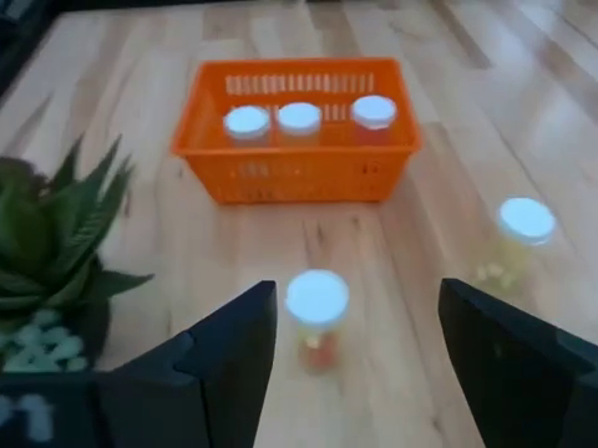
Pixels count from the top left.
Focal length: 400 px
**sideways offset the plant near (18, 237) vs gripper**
left 12.2 cm

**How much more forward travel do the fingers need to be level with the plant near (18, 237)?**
3.8 cm

